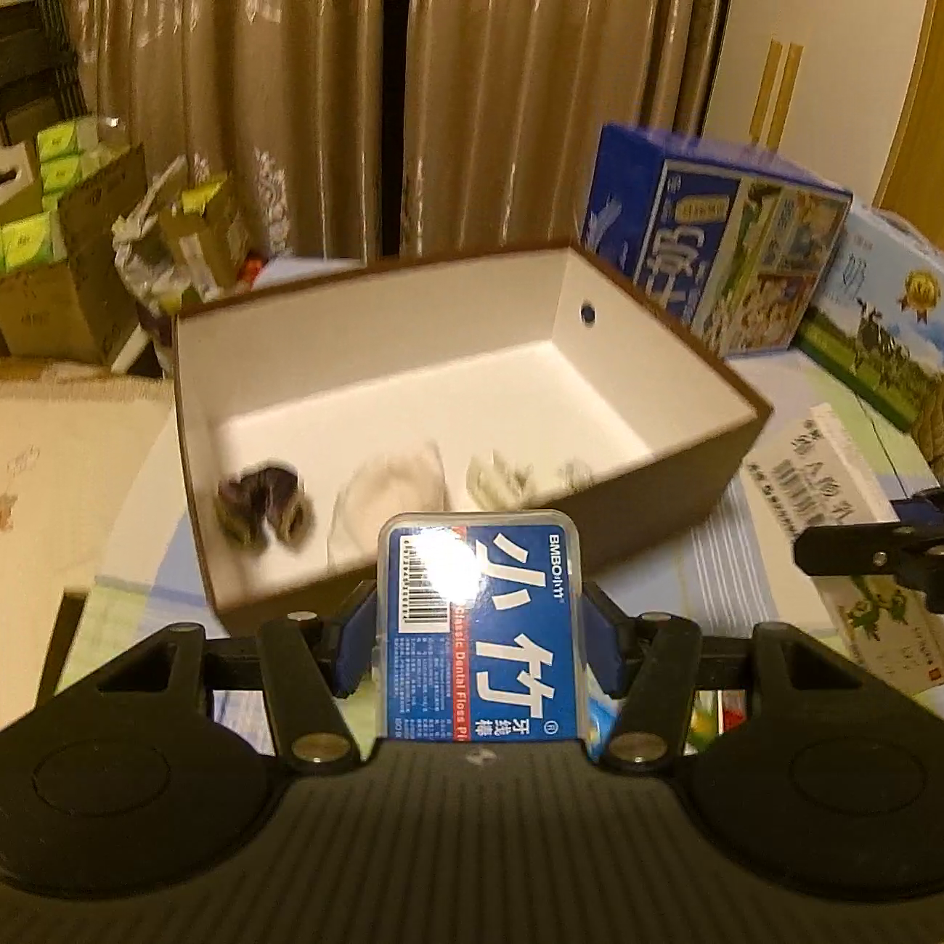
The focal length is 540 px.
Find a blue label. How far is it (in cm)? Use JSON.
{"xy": [479, 621], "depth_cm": 12.7}
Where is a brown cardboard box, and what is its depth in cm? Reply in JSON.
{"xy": [209, 244], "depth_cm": 87.4}
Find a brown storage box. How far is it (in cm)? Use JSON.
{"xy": [475, 355], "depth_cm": 49.7}
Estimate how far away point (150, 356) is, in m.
1.017
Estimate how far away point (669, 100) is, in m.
1.054
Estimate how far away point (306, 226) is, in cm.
147.4
